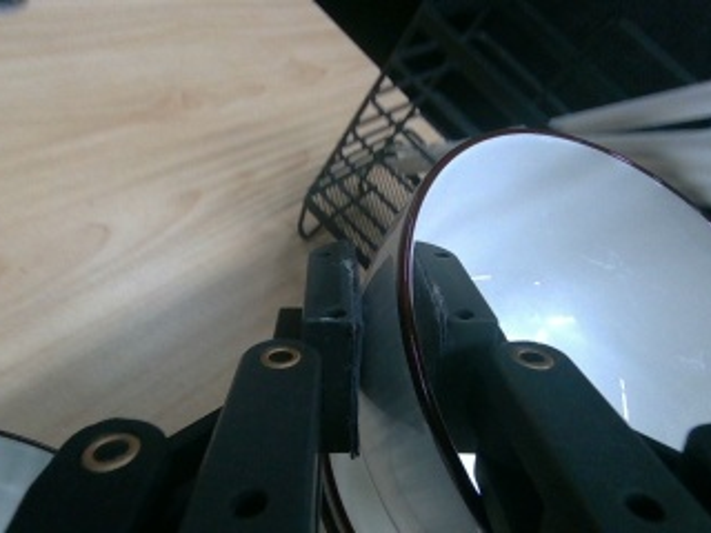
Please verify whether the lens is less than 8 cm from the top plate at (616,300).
no
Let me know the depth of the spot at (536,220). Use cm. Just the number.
17.8
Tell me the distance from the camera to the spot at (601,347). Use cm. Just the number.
18.7
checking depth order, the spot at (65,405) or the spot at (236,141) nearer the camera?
spot at (65,405)
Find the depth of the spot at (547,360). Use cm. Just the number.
7.3
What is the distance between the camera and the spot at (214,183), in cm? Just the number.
25.1
